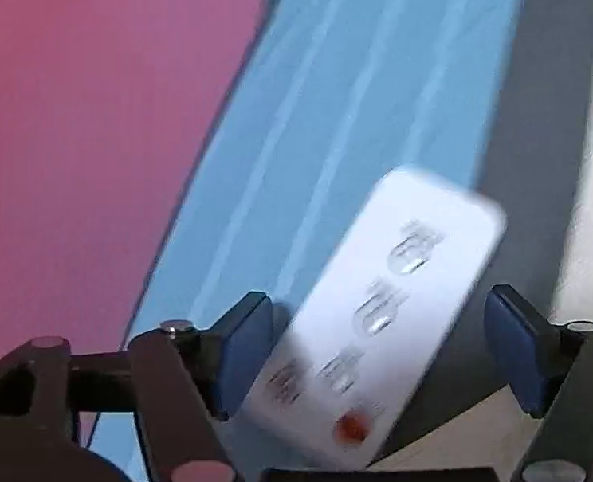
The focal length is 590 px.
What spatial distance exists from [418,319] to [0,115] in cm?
12.2

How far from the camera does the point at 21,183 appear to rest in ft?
0.46

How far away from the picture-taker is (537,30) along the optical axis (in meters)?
0.18

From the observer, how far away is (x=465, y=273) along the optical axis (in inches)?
6.34

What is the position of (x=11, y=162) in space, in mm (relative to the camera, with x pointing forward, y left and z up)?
(136, 72, 18)

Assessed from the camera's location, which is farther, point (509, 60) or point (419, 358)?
point (509, 60)

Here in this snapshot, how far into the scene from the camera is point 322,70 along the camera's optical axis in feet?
0.68

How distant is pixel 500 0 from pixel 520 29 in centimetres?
1.7

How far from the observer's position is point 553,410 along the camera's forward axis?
6.8 centimetres

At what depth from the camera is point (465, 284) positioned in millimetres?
160

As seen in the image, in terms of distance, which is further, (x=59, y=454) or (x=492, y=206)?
(x=492, y=206)

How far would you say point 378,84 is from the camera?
0.20m

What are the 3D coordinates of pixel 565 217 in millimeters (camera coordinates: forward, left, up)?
(158, -77, 6)

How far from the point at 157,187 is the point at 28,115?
0.06 m

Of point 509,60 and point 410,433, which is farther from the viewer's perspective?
point 509,60

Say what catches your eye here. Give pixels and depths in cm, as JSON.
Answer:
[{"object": "pink box", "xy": [26, 128], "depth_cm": 13.8}, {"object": "small white remote", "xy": [385, 320], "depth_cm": 16.4}]

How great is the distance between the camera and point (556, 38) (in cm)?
18.2

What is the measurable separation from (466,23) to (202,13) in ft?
0.31
